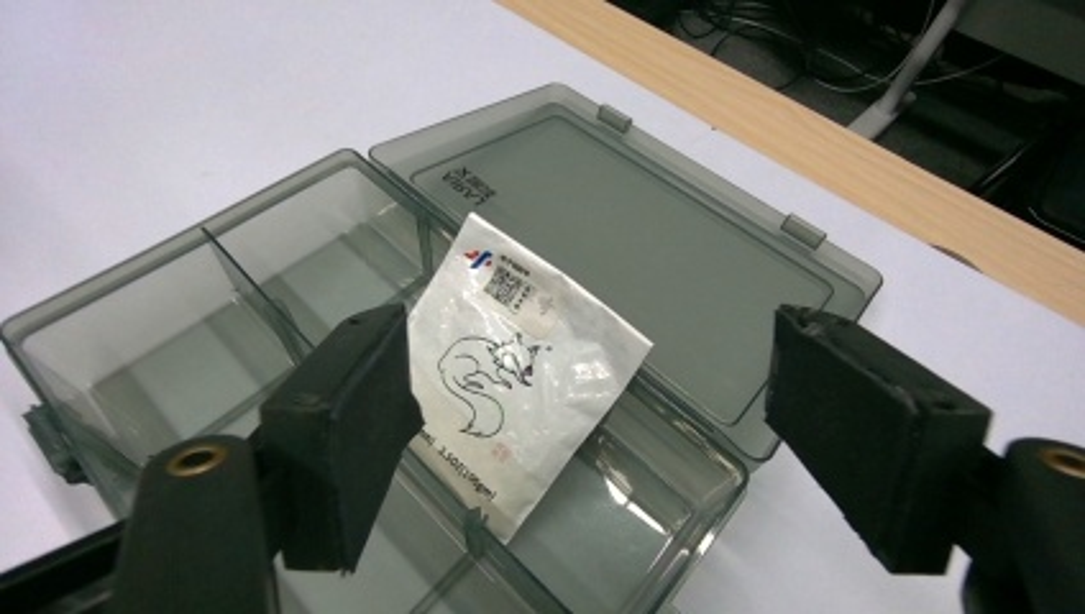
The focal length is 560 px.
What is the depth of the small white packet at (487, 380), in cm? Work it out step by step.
True span ≈ 7.7 cm
Edges: (426, 462), (565, 278)
Apparent span = √((565 - 426)² + (462 - 278)²) = 231 px
Distance from the camera = focal length × true span / apparent span = 560 × 7.7 / 231 = 18.7 cm
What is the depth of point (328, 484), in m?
0.068
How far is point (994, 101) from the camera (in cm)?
150.9
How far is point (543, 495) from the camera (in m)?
0.193
